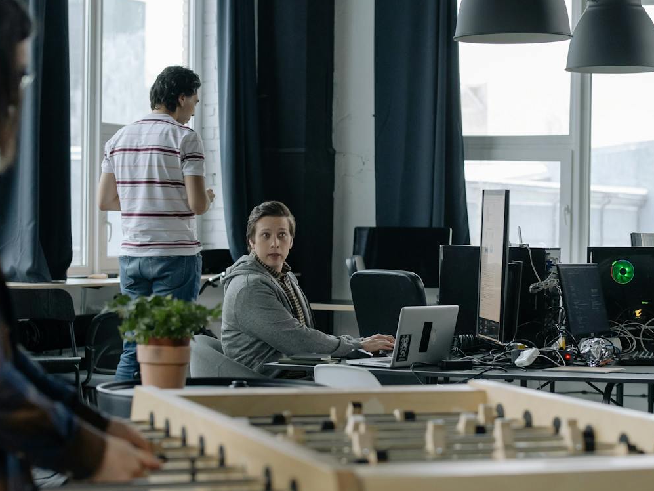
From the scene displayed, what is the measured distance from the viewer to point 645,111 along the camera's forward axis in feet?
26.2

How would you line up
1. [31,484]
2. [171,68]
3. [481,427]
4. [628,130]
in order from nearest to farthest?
[31,484]
[481,427]
[171,68]
[628,130]

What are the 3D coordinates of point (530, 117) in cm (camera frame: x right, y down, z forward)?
(137, -86, 826)

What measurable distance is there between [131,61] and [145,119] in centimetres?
236

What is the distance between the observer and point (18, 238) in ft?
21.0

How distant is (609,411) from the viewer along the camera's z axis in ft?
6.05

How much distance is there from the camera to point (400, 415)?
2.10m

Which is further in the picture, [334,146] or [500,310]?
[334,146]

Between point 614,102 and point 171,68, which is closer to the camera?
point 171,68

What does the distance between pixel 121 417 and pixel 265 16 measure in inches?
228

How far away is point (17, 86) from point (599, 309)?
10.8 feet

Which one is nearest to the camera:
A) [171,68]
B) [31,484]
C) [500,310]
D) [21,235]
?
[31,484]

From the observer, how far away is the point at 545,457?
1.66 metres

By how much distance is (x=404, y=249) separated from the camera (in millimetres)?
7552

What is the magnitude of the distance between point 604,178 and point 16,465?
7.03 meters

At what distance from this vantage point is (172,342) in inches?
111

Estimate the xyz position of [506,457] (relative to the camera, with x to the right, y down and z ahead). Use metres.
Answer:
(0.25, 0.29, 1.69)

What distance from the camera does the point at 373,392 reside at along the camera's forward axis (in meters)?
2.19

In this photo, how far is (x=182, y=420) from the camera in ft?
6.37

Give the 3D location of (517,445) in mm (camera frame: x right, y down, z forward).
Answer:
(275, 288, 1780)

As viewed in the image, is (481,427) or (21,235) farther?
(21,235)

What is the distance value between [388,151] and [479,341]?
4.11m

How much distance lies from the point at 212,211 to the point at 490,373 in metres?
4.45
